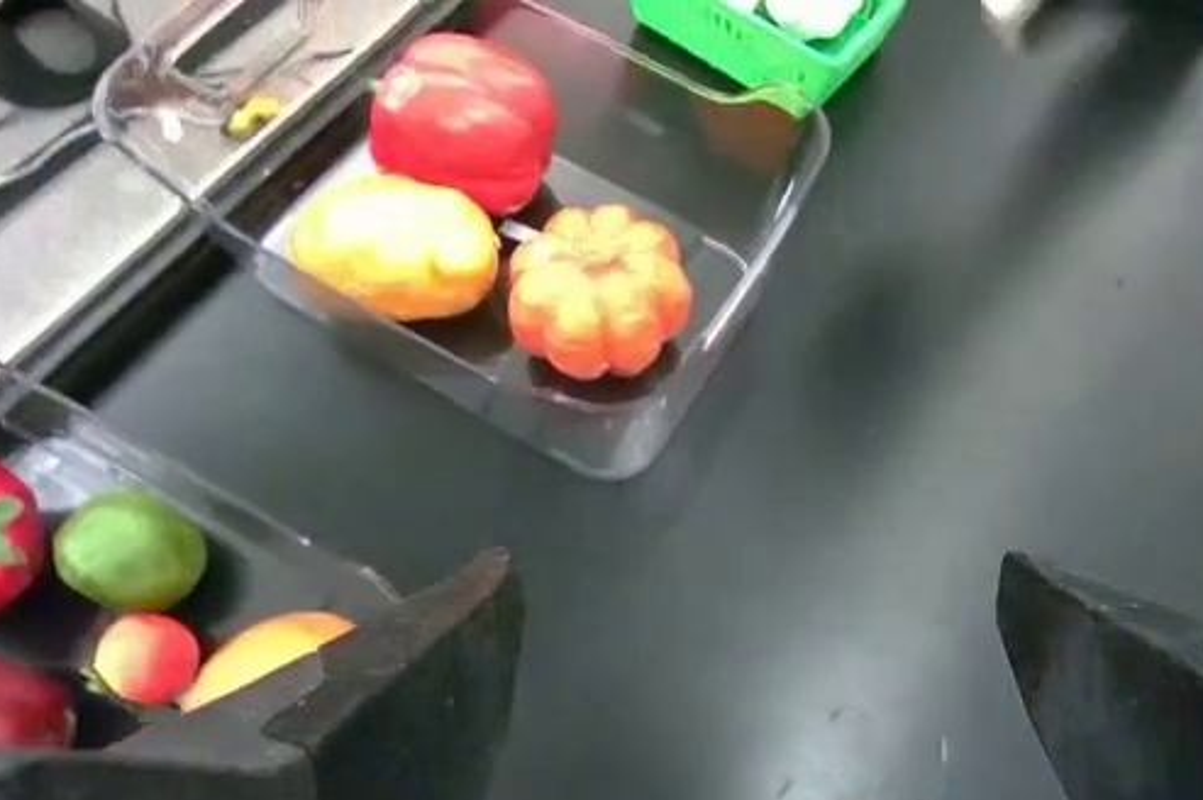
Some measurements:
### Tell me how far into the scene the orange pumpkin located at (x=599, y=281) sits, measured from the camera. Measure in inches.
Depth: 13.2 in.

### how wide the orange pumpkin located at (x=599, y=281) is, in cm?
7.9 cm wide.

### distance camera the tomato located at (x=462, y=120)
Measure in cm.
I'd estimate 35.2 cm.

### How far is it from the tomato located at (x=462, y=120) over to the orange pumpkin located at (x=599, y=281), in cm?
Roughly 10.0 cm.

